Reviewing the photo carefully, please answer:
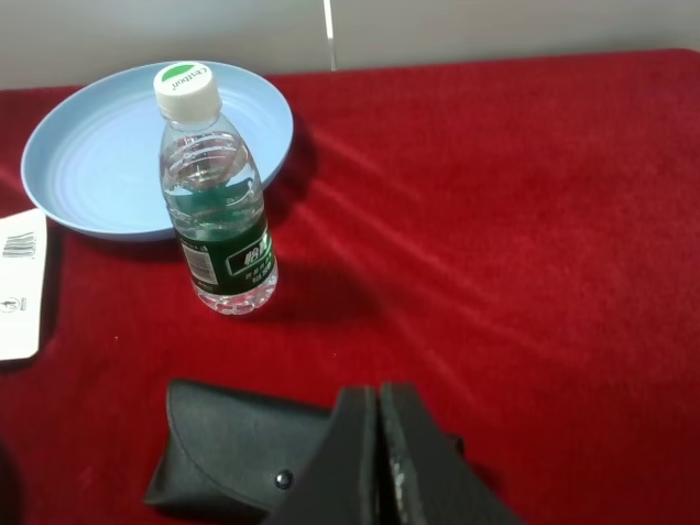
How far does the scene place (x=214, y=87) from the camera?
0.354 metres

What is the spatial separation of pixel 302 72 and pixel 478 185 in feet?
0.817

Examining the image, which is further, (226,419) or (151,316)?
(151,316)

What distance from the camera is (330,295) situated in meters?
0.470

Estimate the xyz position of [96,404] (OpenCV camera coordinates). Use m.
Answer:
(-0.159, 0.089, 0.426)

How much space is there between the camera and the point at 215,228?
397mm

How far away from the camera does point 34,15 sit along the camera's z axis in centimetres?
63.5

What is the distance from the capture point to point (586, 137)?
22.22 inches

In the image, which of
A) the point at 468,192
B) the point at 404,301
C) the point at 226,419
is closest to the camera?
the point at 226,419

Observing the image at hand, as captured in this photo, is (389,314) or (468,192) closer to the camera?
(389,314)

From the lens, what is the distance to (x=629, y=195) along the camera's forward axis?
1.695 feet

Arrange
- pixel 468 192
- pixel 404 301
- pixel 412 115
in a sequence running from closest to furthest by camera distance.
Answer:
pixel 404 301 → pixel 468 192 → pixel 412 115

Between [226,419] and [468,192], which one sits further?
[468,192]

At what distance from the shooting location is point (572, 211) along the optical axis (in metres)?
0.509

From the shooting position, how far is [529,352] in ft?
1.411

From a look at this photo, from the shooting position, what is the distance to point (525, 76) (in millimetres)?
626

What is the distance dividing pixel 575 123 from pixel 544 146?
0.138 feet

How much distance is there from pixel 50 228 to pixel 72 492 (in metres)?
0.224

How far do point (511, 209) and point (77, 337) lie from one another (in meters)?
0.326

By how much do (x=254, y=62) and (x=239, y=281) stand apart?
0.323 meters

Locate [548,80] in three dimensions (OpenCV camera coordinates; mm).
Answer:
(182, -167, 620)

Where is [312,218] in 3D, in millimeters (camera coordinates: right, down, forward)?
(-30, -34, 520)

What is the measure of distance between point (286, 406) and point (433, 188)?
23.3 cm
